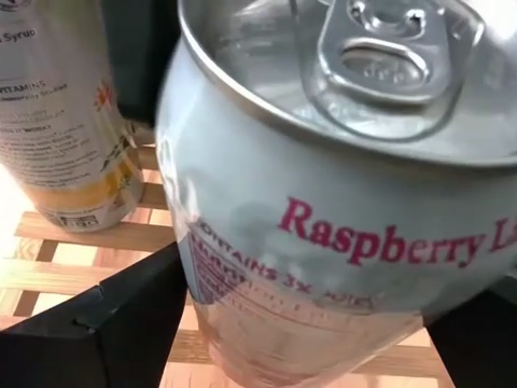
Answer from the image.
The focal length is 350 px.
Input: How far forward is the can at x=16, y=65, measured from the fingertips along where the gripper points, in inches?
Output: 0.3 inches.
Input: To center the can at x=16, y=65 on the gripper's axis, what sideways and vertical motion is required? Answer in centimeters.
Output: Move 8.1 centimeters left and 5.7 centimeters up.
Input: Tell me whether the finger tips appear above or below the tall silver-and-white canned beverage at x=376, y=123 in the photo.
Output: The finger tips appear below the tall silver-and-white canned beverage at x=376, y=123 in the photo.
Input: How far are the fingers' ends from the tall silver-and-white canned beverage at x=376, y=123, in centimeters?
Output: 6.2 centimeters, roughly.
